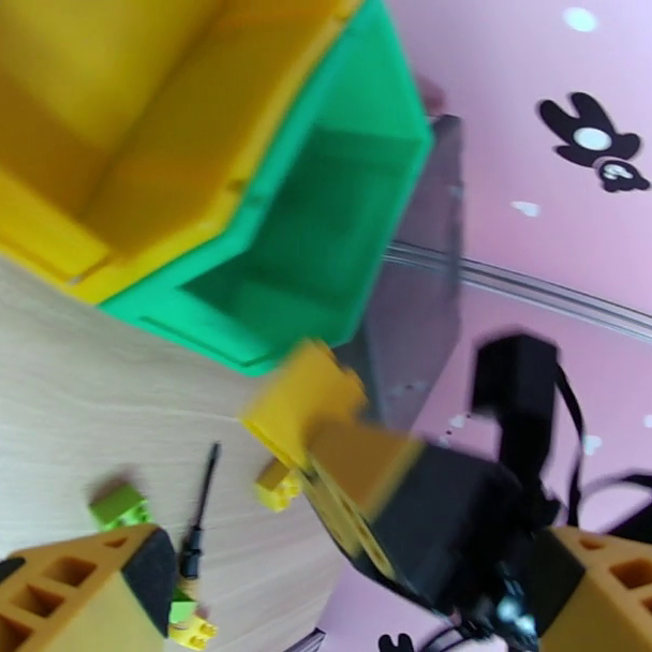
The sideways and vertical offset from the gripper's axis to the yellow bin located at (93, 134) is 10.9 centimetres left and 9.0 centimetres up.
Projected onto the approach axis, the distance from the fingertips to the yellow bin located at (93, 134) comes to 11.5 centimetres.
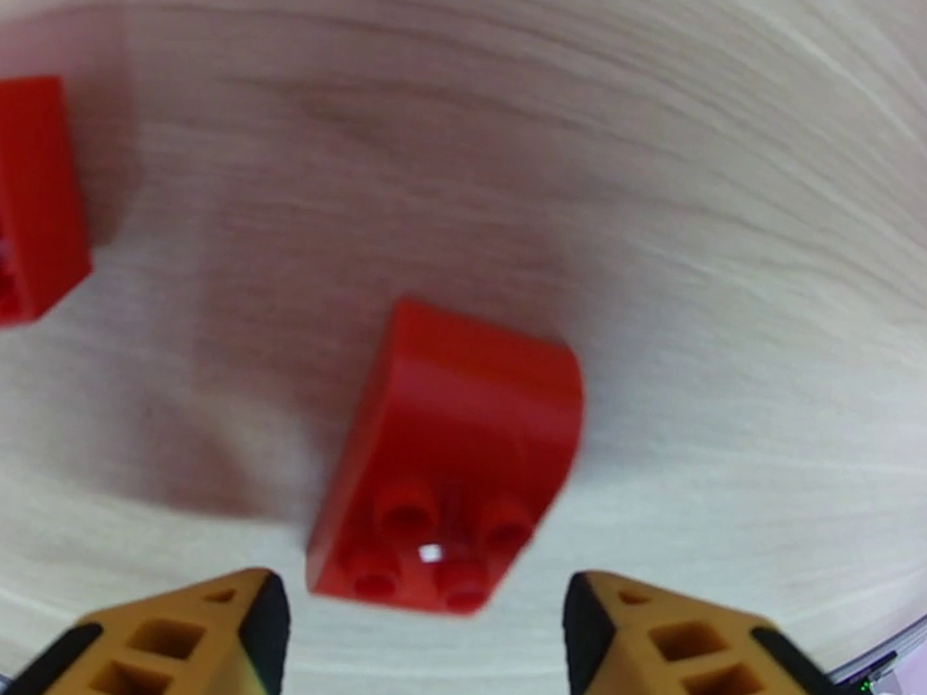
The sideways and vertical offset from the gripper's axis to the red lego located at (458, 455) is 0.3 centimetres right and 3.4 centimetres up.
